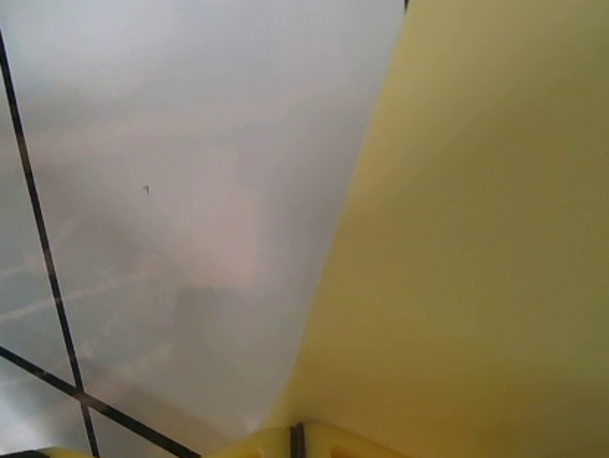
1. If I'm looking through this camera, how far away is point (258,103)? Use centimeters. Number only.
8.1
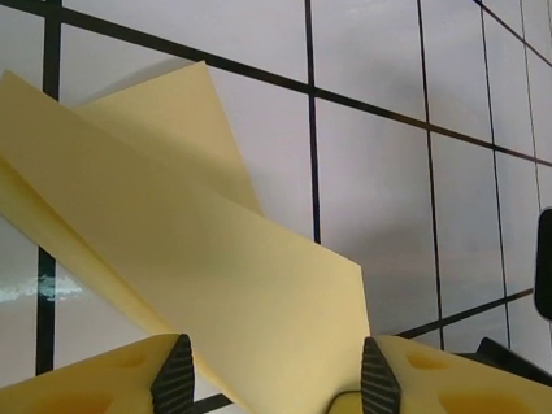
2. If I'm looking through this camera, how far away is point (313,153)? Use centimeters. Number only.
19.0
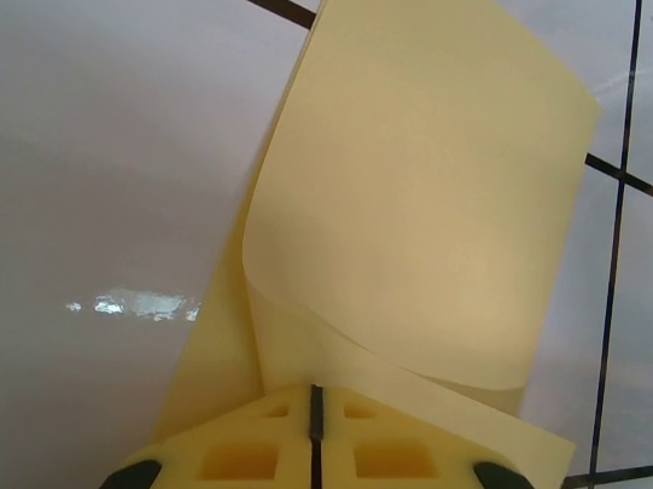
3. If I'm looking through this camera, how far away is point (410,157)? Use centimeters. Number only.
11.1
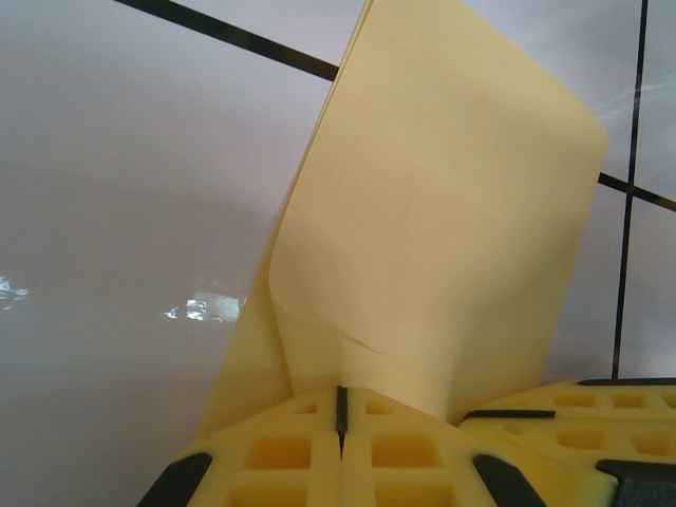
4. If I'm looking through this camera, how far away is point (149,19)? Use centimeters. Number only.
7.8
